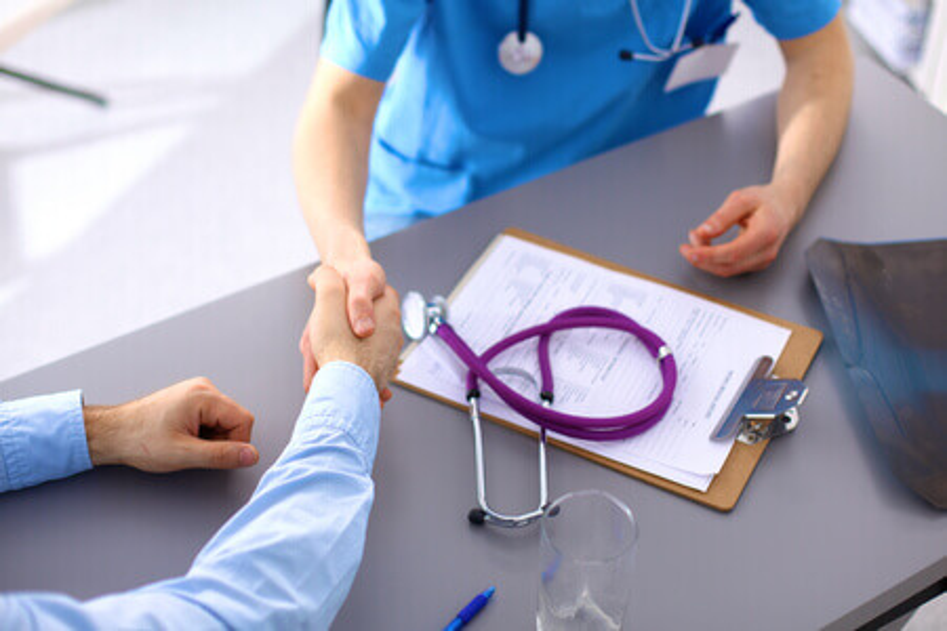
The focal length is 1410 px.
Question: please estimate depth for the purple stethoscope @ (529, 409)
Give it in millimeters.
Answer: 1221 mm

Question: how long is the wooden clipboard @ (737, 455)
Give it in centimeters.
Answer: 29.7 cm

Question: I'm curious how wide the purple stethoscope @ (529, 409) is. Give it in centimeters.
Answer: 19.5 cm

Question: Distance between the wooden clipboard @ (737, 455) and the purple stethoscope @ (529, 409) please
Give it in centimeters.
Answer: 18.3 cm

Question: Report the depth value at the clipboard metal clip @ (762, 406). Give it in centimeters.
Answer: 122.4 cm

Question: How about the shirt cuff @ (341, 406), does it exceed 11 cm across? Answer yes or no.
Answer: no

